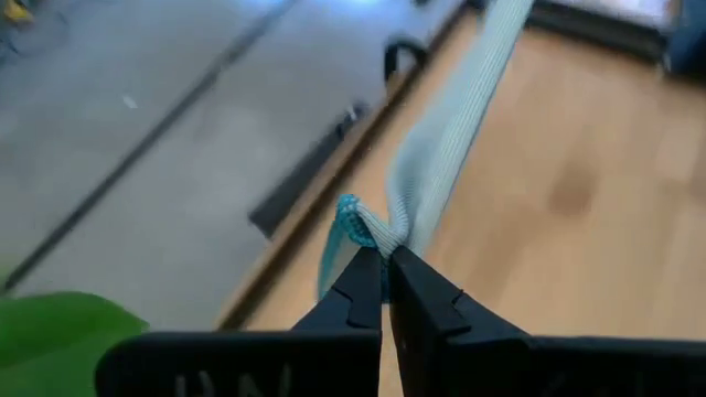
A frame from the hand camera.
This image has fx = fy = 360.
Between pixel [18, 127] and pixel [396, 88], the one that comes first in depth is pixel [396, 88].
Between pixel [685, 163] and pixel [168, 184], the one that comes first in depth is pixel [685, 163].
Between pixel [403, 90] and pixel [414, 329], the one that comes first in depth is pixel [414, 329].
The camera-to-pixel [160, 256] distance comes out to 51 inches.
